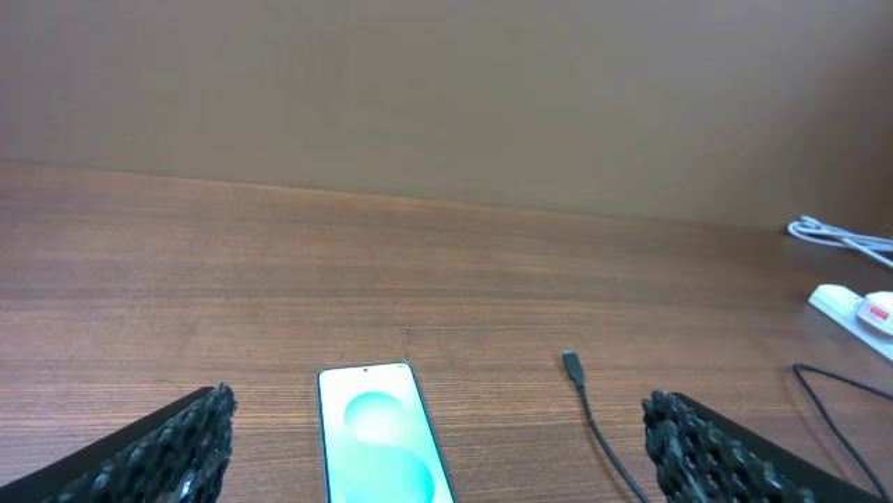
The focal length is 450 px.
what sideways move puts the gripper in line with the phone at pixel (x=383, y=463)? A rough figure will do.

Left 4cm.

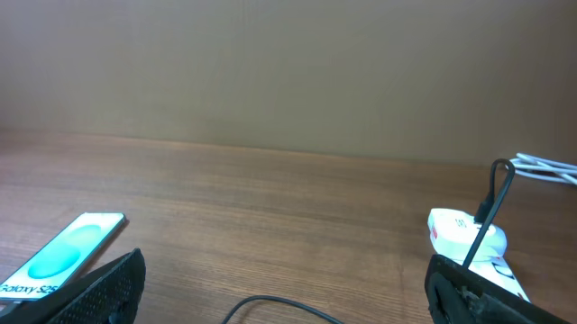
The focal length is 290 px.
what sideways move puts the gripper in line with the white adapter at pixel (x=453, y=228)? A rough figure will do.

Right 18cm.

